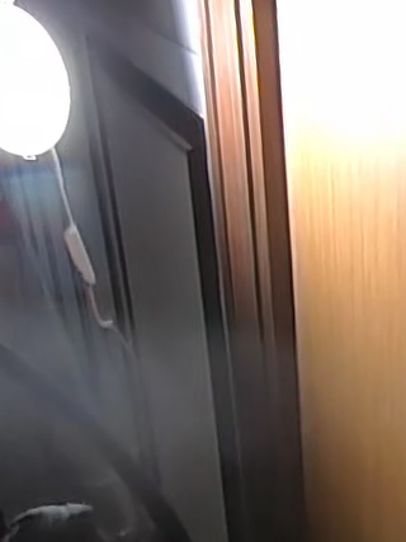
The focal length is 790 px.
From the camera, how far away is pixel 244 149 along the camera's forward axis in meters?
1.229

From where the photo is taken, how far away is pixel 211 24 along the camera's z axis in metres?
1.149

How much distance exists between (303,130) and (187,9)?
360mm

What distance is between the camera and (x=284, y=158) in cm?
111.7

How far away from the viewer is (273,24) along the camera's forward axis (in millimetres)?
1010

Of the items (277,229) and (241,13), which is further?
(277,229)

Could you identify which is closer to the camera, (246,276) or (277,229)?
(277,229)

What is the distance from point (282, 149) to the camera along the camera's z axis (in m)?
1.140

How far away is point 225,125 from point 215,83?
0.220ft

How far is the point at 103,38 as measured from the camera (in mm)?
2103

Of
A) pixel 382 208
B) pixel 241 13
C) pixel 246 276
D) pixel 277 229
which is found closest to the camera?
pixel 382 208

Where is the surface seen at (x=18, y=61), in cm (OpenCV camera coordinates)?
(-24.3, -27.9, 107.1)

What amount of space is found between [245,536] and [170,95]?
3.617ft

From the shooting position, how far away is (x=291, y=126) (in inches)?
42.67

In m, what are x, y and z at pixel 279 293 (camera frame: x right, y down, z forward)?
(0.138, 0.040, 1.419)

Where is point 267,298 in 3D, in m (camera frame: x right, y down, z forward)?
(0.119, 0.051, 1.463)

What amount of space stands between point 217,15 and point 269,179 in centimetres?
25.4

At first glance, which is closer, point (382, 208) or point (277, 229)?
point (382, 208)

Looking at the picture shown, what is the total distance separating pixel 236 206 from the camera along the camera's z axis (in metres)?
1.369

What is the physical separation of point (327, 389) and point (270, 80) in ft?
1.933

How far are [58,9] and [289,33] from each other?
1272mm

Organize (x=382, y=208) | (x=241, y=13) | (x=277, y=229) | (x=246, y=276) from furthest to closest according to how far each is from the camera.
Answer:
(x=246, y=276)
(x=277, y=229)
(x=241, y=13)
(x=382, y=208)

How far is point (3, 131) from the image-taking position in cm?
105.1
